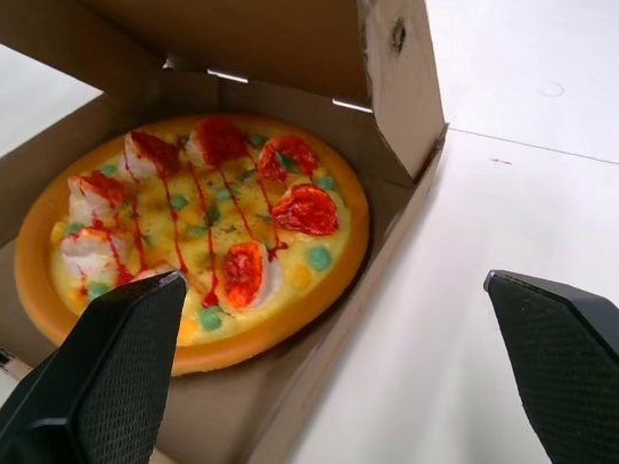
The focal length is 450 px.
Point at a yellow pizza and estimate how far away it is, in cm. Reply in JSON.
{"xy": [241, 202], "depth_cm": 21.3}
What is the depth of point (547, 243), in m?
0.21
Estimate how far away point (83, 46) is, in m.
0.24
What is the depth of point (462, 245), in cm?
21.4
